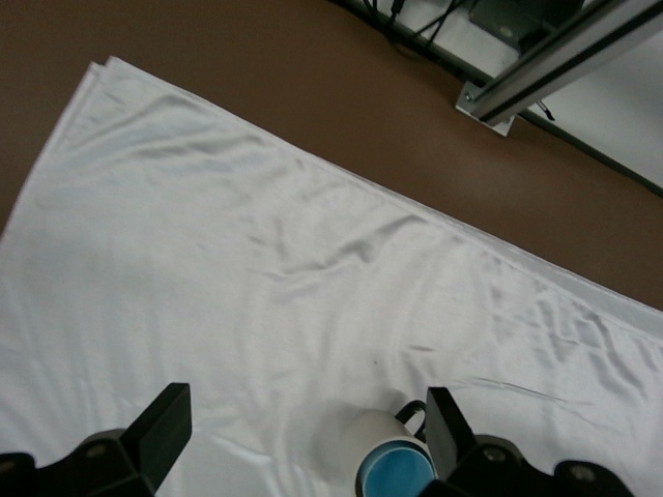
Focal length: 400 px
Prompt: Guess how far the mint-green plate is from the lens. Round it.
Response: I can't spot any mint-green plate.

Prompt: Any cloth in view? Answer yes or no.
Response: yes

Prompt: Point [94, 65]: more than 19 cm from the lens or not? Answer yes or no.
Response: yes

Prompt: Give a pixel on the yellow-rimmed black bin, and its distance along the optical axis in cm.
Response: This image doesn't seem to have a yellow-rimmed black bin in it.

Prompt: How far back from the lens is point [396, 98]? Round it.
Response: 51 cm

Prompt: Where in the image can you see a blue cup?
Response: [396, 474]

